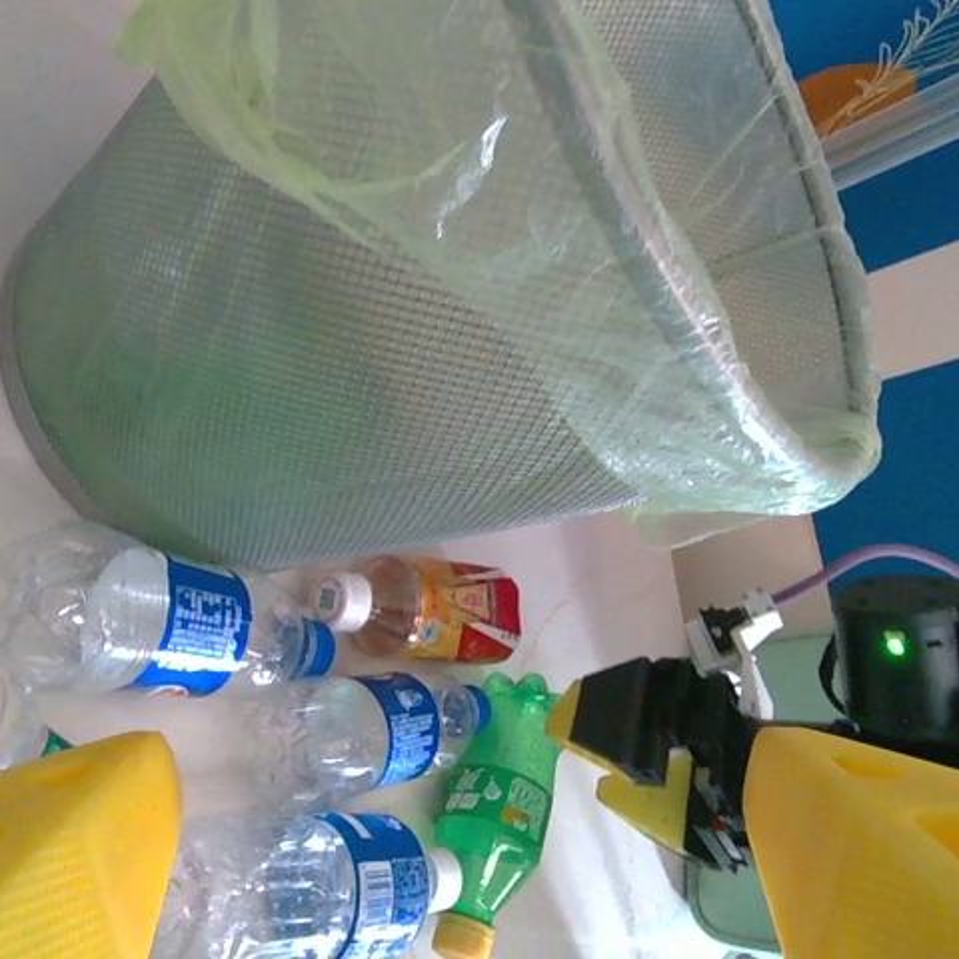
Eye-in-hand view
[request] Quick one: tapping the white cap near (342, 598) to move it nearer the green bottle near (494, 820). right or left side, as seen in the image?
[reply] left
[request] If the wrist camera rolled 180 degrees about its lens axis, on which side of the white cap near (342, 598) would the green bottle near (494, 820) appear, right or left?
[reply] left
